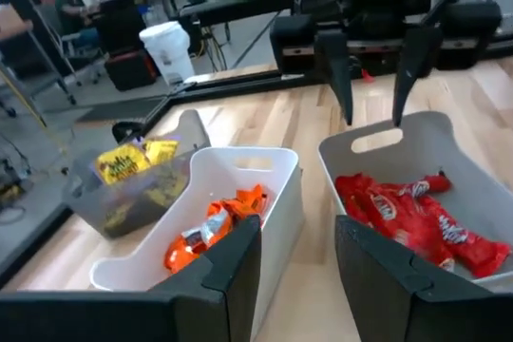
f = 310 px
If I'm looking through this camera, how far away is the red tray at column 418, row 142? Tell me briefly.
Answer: 13.4 inches or so.
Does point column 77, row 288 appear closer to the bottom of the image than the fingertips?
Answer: Yes.
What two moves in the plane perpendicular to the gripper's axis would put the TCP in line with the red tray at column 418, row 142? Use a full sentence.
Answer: It's 6.0 inches right and 1.1 inches down in the gripper's frame.
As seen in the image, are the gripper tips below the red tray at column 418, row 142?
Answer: Yes.
